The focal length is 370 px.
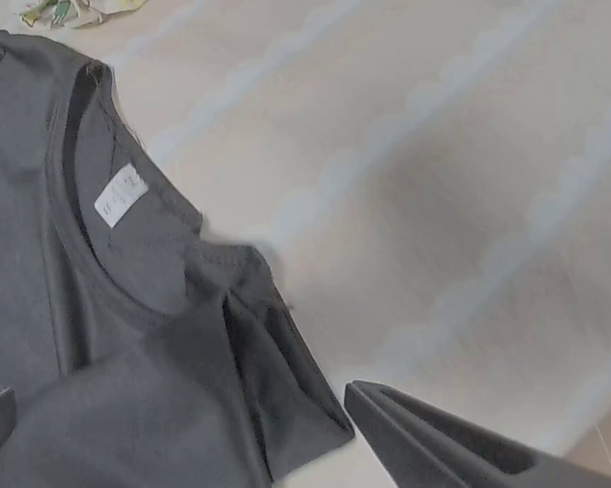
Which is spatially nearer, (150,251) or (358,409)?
(358,409)

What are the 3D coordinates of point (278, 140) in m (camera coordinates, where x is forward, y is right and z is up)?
(0.184, -0.012, 0.052)

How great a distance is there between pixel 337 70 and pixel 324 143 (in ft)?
0.147

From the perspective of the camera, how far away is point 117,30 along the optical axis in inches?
8.21

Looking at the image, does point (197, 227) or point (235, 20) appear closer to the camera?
point (197, 227)

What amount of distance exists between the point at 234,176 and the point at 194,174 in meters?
0.022

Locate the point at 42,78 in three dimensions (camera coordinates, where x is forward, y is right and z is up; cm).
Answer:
(19.0, -17.3, 11.5)

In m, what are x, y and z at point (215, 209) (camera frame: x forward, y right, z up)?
(0.179, -0.044, 0.017)

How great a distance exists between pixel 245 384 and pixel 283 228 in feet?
0.235

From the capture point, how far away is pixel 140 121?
0.192m

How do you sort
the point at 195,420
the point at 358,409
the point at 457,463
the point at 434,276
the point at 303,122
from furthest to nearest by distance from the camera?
the point at 303,122
the point at 434,276
the point at 195,420
the point at 358,409
the point at 457,463

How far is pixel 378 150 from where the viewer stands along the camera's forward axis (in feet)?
0.586

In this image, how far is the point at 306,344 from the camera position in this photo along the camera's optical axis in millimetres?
161

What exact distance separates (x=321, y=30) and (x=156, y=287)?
171mm

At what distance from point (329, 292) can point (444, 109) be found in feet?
0.348

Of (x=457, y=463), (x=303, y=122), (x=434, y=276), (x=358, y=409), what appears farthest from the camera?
(x=303, y=122)

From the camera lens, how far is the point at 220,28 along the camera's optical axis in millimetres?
203

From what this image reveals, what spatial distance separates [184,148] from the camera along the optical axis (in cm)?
18.7

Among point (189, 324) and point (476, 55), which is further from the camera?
point (476, 55)

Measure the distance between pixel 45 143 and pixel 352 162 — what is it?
17.9 cm

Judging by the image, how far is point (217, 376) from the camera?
146 millimetres

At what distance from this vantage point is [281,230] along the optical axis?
0.570 ft

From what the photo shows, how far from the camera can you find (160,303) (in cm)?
16.8
